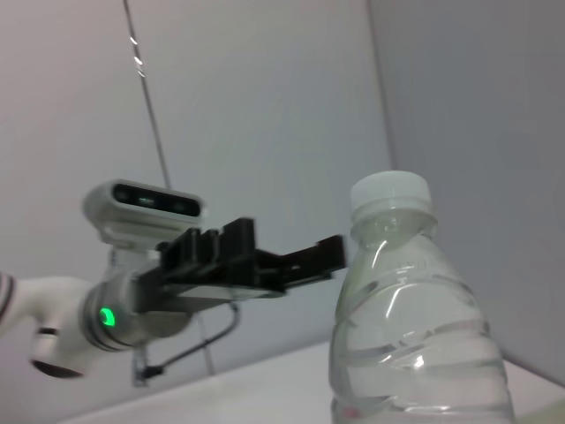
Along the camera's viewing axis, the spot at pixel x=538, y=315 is 60.7 centimetres out.
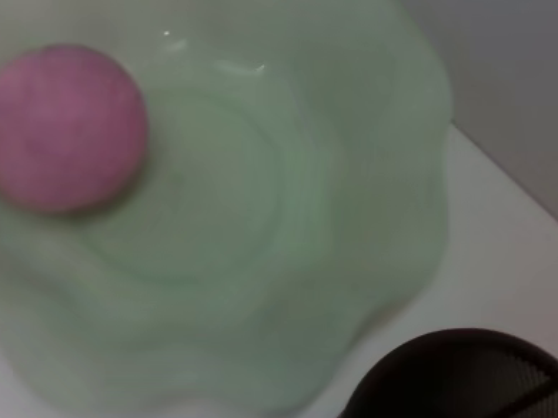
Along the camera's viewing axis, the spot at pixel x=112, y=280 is 35.1 centimetres out.
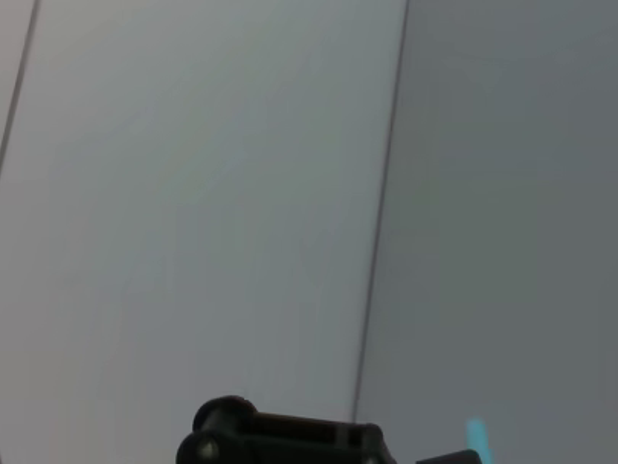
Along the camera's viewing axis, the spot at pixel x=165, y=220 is 80.3 centimetres out.
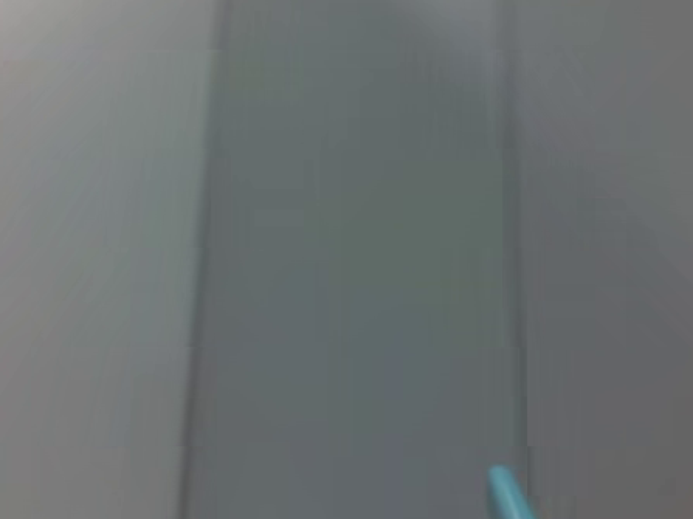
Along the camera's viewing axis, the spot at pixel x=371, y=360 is 68.8 centimetres out.
